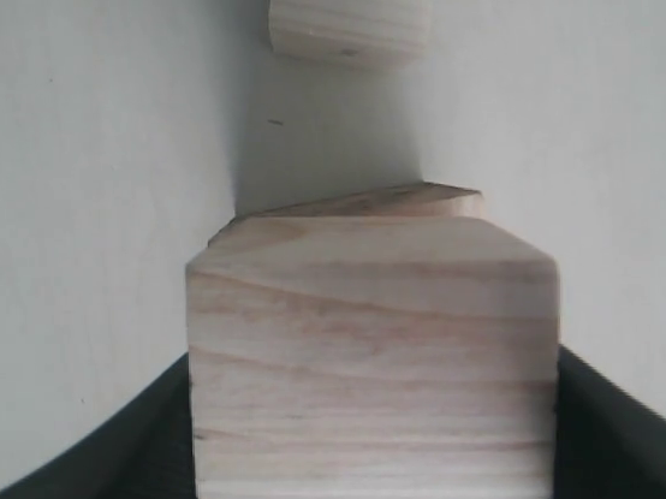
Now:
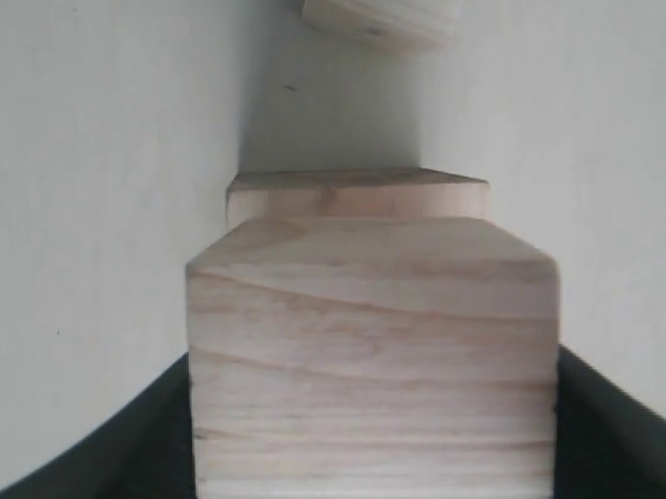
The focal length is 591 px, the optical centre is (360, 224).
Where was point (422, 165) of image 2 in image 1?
[424, 178]
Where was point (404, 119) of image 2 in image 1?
[397, 136]
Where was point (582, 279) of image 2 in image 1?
[614, 274]
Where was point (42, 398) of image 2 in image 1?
hidden
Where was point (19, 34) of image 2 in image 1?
[2, 112]
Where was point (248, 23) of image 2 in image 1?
[223, 65]
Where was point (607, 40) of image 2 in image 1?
[600, 20]
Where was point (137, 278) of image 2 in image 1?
[150, 336]
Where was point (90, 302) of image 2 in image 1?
[107, 367]
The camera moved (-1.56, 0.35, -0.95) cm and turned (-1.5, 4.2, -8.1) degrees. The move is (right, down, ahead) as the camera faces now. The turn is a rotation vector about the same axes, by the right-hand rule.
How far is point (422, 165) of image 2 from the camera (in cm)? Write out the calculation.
Match in image 1: (424, 178)
Lens distortion: small
Corrected for the turn = (424, 178) rotated by (1.5, -4.2, 8.1) degrees = (388, 169)
Parallax in x = 388 - 422 = -34 px
Pixels from centre = 388 - 360 = 28 px
Depth = (focal length × move right - pixels from centre × move ahead) / parallax = (591 × (-1.56) - 28 × (-0.95)) / (-34) = (-921.96 - (-26.6)) / (-34) = -895.36 / (-34) = 26.3 cm
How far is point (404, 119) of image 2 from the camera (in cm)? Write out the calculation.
Match in image 1: (397, 136)
Lens distortion: small
Corrected for the turn = (397, 136) rotated by (1.5, -4.2, 8.1) degrees = (367, 123)
Parallax in x = 367 - 404 = -37 px
Pixels from centre = 367 - 360 = 7 px
Depth = (focal length × move right - pixels from centre × move ahead) / parallax = (591 × (-1.56) - 7 × (-0.95)) / (-37) = (-921.96 - (-6.65)) / (-37) = -915.31 / (-37) = 24.7 cm
